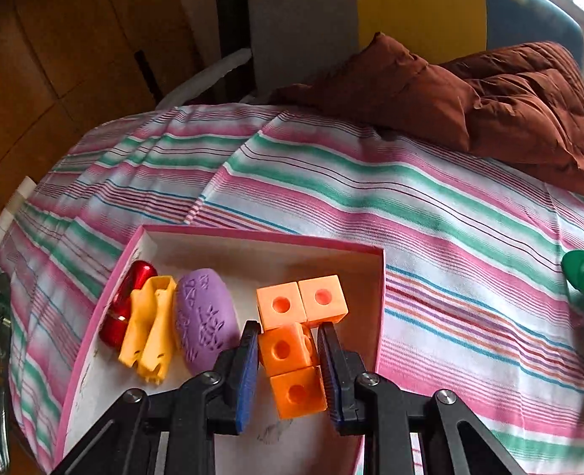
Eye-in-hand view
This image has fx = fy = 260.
The point at 198,211 — depth, in millimetres? roughly 222 mm
How much further away from here is the point at 386,69 than the point at 98,373, in millimetres? roughly 67 mm
Is the point at 312,329 at less than 100 mm from the camera? (Y/N) N
What is the true 3D distance from the point at 244,441 to the point at 98,373, in millimetres? roughly 126 mm
Find the distance between the point at 231,351 and the camera. Measure in millimetres. roughly 92 mm
I want to know how far the point at 244,441 is from the camera. Measure in millimetres. roughly 110 mm
camera to the point at 324,287 distance pls
Measure in millimetres. roughly 112 mm
how far apart the point at 324,287 and the point at 231,351
Measure in millimetres. roughly 48 mm
